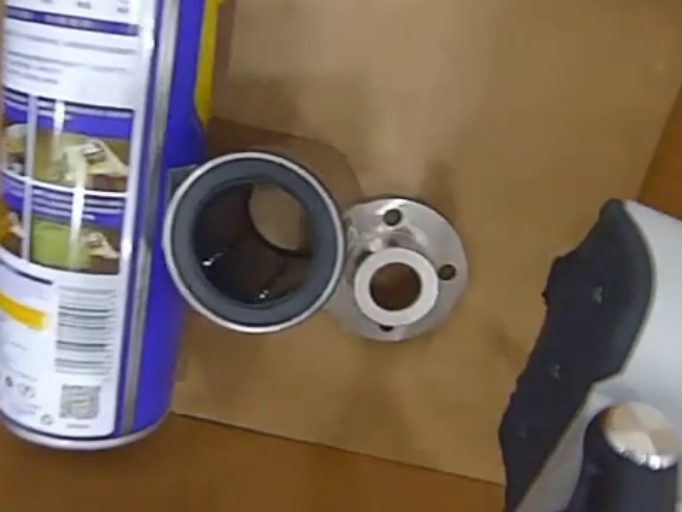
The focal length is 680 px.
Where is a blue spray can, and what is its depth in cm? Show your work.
Position in the image: (85, 160)
Endpoints: (1, 105), (208, 133)
Apparent size = √((208 − 1)² + (133 − 105)²) = 209 px
True size ≈ 5.7 cm
Depth = focal length × true size ÷ apparent size = 680 × 5.7 ÷ 209 = 18.5 cm
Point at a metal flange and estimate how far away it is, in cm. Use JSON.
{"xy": [402, 272], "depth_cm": 24.3}
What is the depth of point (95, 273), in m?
0.193
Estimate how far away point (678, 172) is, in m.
0.227
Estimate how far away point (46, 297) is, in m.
0.196
